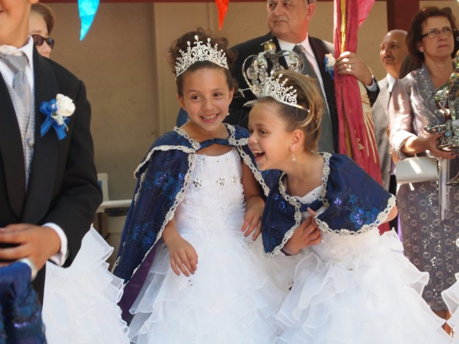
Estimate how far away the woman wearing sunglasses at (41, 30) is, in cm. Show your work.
Edge pixels: (42, 3), (41, 55)
Real size ≈ 28.9 cm
Size in pixels = √((42 − 41)² + (55 − 3)²) = 52 px
Focal length ≈ 690 px
Distance = focal length × real size ÷ size in pixels = 690 × 28.9 ÷ 52 = 383.5 cm
